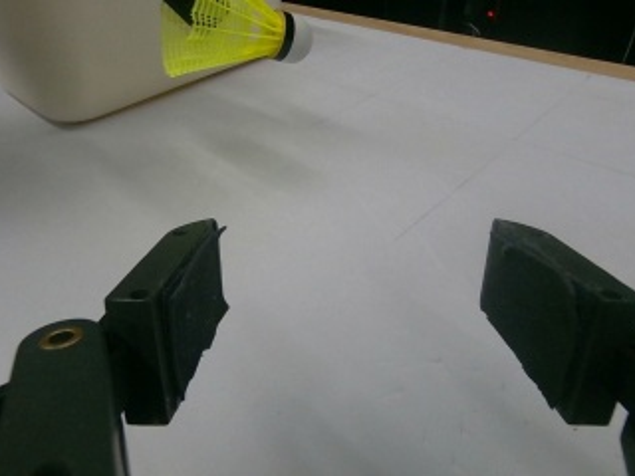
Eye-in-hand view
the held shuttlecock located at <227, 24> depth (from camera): 227mm
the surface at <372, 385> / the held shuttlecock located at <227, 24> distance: 193mm
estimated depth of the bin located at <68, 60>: 293mm
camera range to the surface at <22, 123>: 331mm
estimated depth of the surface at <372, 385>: 153mm
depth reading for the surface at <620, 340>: 70mm
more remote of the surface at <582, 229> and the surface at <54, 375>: the surface at <582, 229>
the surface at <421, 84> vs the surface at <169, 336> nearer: the surface at <169, 336>
